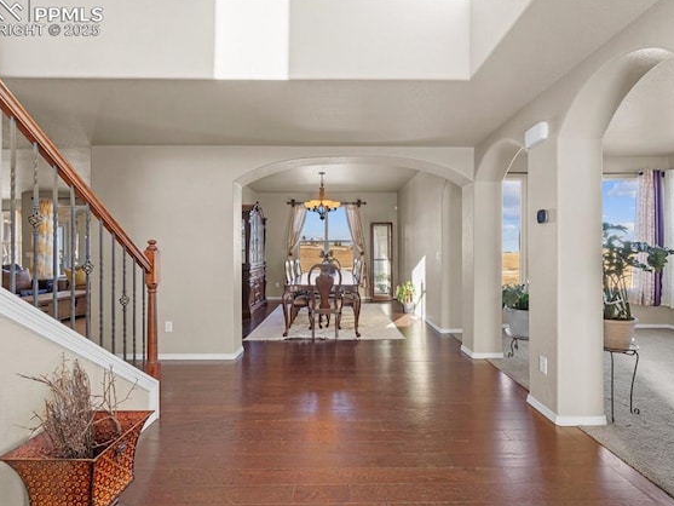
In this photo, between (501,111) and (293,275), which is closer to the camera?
(501,111)

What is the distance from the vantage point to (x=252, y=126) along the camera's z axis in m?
3.98

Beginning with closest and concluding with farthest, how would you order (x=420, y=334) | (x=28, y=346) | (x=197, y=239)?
(x=28, y=346) → (x=197, y=239) → (x=420, y=334)

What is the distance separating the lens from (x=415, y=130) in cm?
404

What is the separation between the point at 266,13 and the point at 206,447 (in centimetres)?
290

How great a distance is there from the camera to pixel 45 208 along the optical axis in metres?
9.39

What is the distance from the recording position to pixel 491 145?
4.15m

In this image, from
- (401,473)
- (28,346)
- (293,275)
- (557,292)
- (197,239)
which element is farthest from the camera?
(293,275)

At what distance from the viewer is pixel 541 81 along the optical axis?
2.93 m

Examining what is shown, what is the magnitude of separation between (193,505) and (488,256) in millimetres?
3802

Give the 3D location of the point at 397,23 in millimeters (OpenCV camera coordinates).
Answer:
(422, -1600, 2941)

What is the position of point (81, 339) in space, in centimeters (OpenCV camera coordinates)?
(-129, 44, 215)

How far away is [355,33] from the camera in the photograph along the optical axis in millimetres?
2934

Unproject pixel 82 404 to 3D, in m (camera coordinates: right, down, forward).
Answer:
(-1.05, 0.63, 1.76)

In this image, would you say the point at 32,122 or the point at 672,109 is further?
the point at 672,109

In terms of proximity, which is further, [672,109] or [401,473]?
[672,109]

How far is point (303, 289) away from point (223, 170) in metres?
2.18

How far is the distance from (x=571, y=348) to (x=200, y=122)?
3.54 meters

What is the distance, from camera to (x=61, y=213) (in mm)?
9924

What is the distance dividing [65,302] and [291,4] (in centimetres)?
667

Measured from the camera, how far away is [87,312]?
2.62 m

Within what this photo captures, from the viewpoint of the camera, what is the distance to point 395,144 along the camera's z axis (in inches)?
180

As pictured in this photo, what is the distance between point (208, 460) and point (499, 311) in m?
3.52
